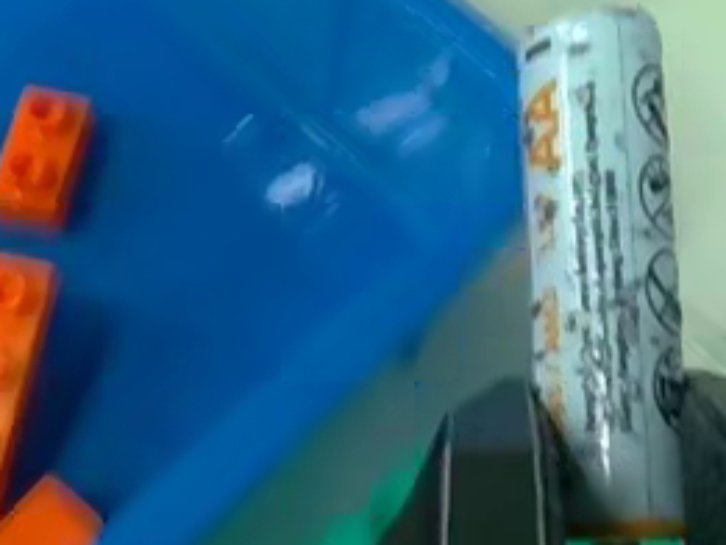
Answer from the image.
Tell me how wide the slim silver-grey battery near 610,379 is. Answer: 1.3cm
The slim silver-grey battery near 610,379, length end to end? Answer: 4.8cm
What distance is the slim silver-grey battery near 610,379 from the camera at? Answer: 9.6cm
